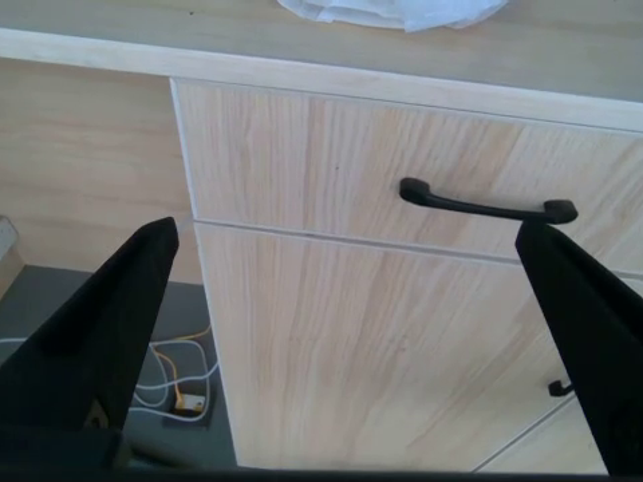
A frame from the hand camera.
Compute the depth of the drawers at (332, 147) in camera coordinates. (in millimeters) Roughly is fine. Tell me briefly.

Roughly 324 mm from the viewpoint.

Is the point at (157, 197) more remote from the camera than the point at (513, 102)? Write 1 for yes and 0 for no.

1

How much distance separates the camera from the point at (557, 114)? (in millimeters) Roughly is fine. Tell me briefly.

The point at (557, 114) sits about 283 mm away.

Tell me if the point at (342, 105) is nearer to the camera than 200 mm. Write 1 for yes and 0 for no.

0

Guess how far the point at (461, 411) is from the lens. (in millimeters) Roughly is fine. Tell me briefly.

628 mm from the camera.

I want to know how far the point at (340, 185) is from the camera. (in millimeters) Roughly is fine. Tell me briefly.

Roughly 348 mm from the viewpoint.

How far does the point at (466, 201) lie from the point of view of this shot? (in millimeters) Roughly is fine. Tell me briefly.

347 mm from the camera.

how far is the drawers at (332, 147) from the point at (461, 411) in real life
(in millimeters) Roughly is fine. Tell me briefly.

Looks like 479 mm.

